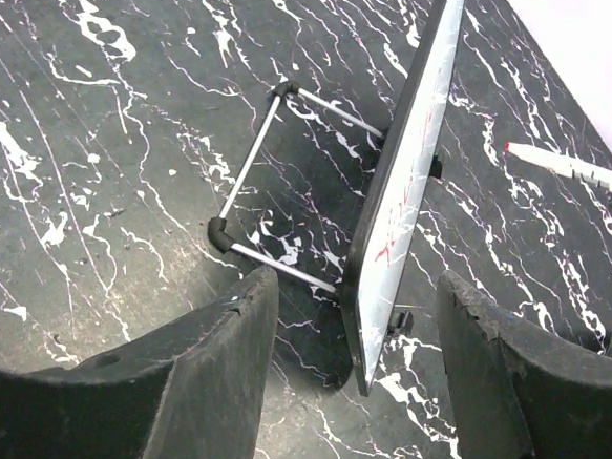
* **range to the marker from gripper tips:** 145 millimetres
